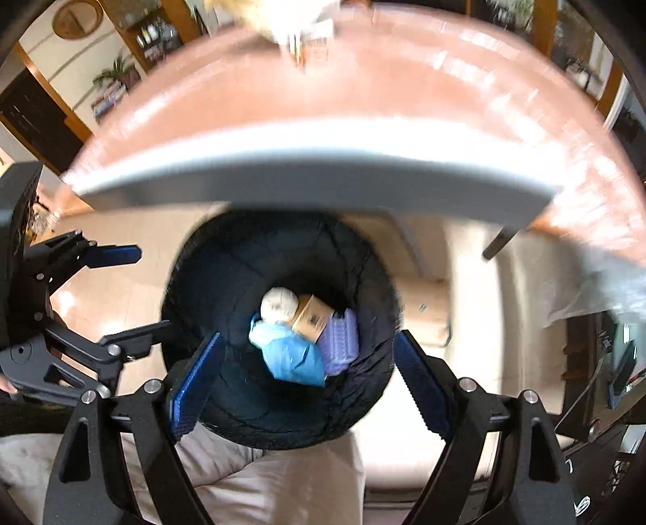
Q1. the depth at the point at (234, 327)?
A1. 31.8 centimeters

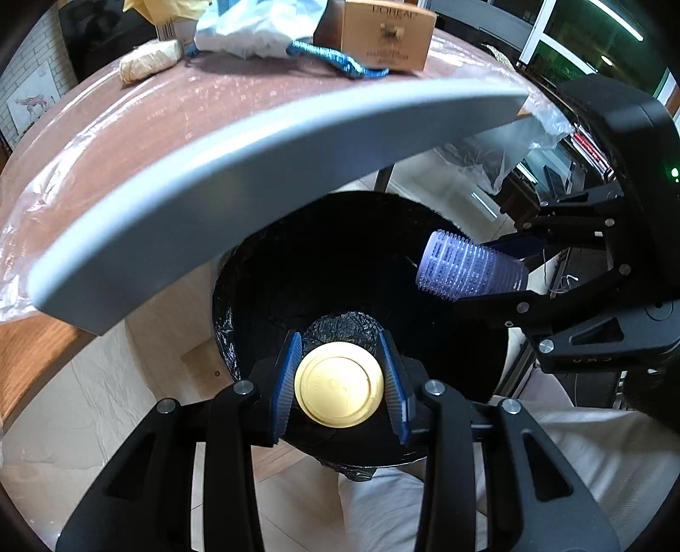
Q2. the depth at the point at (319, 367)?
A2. 9.2 centimeters

